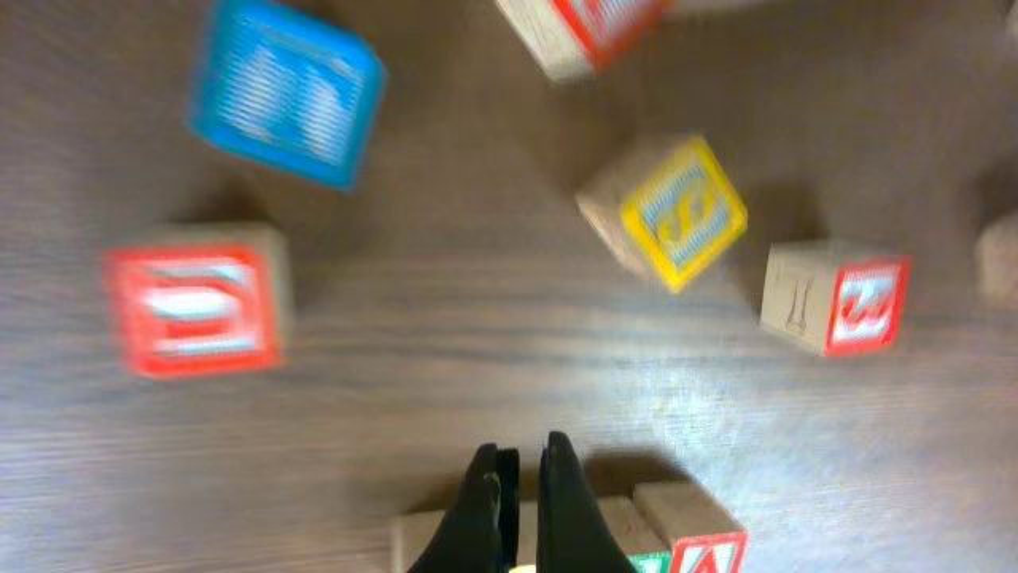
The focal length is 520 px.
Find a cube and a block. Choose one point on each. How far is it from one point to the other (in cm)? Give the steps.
Cube: at (662, 207), depth ≈ 14.0 cm
Block: at (291, 85), depth ≈ 11.0 cm
Difference in the image plane ≈ 9.1 cm
Depth difference = 14.0 - 11.0 = 3.0 cm
Total distance = √(difference in the image plane² + depth difference²) = √(9.1² + 3.0²) = 9.6 cm
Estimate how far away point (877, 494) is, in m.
0.243
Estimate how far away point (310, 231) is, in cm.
14.7
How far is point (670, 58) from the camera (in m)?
0.161
